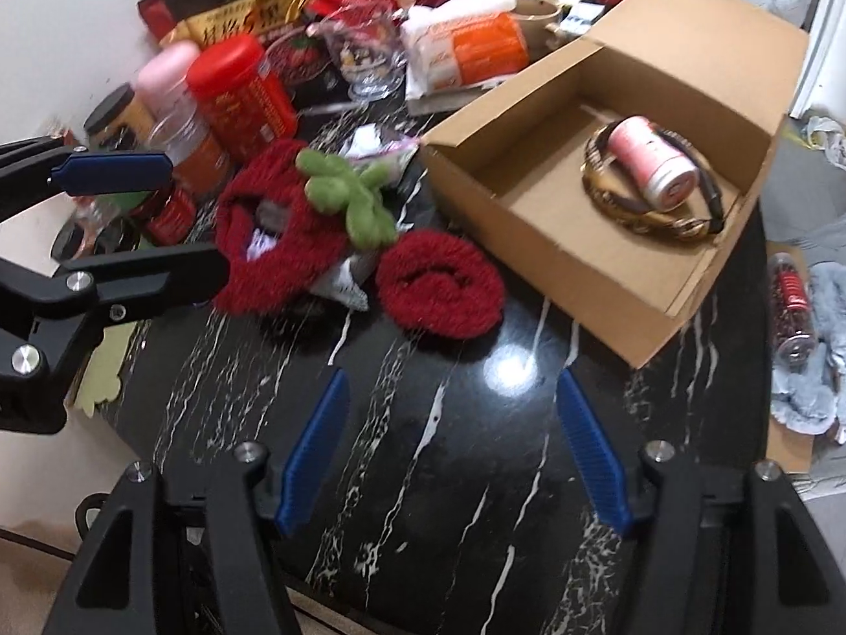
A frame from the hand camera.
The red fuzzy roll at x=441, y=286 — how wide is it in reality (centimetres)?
10.3 cm

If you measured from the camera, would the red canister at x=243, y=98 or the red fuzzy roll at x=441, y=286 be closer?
The red fuzzy roll

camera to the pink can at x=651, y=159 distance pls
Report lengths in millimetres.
307 mm

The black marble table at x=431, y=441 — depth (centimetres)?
26.3 cm

